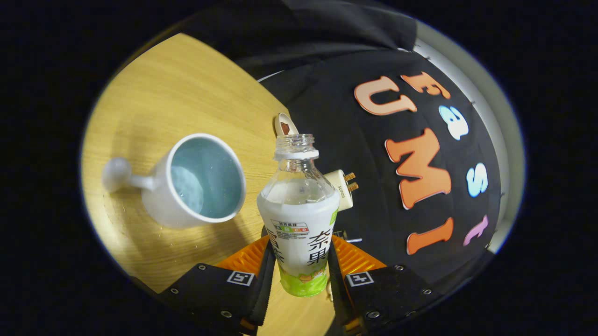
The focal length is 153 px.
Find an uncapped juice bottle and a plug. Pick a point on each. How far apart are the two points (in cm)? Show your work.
Uncapped juice bottle: pixel (299, 219), depth ≈ 8.1 cm
Plug: pixel (343, 187), depth ≈ 37.1 cm
Offset across the image ≈ 10.3 cm
Depth offset = 37.1 - 8.1 = 29.0 cm
Total distance = sqrt(offset across the image^2 + depth offset^2) = sqrt(10.3^2 + 29.0^2) = 30.8 cm
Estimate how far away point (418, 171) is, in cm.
52.4
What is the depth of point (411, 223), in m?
0.52
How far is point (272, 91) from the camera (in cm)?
80.7
